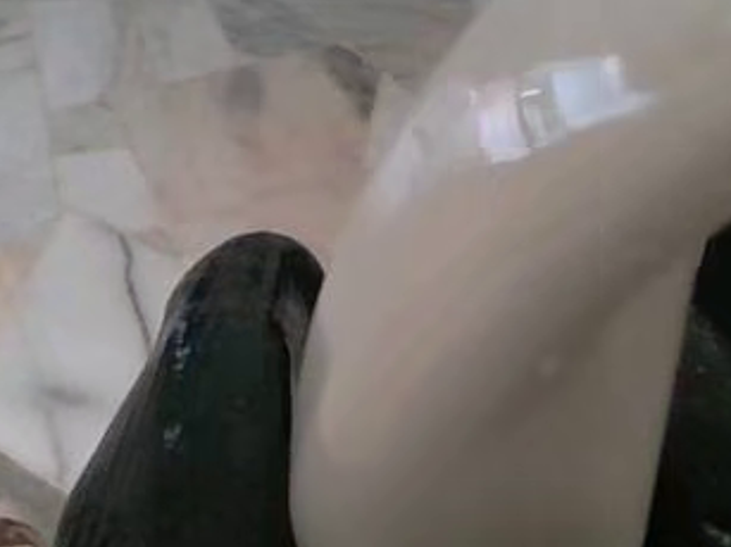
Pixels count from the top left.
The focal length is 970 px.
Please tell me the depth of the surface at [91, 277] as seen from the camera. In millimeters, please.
1066 millimeters

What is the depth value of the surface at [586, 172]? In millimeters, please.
76 millimeters

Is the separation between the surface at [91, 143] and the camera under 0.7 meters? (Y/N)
N

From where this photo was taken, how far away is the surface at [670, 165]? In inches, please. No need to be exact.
3 inches

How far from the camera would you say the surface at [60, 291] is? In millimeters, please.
1045 millimeters

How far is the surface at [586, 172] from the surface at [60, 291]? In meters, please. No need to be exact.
1.03 meters

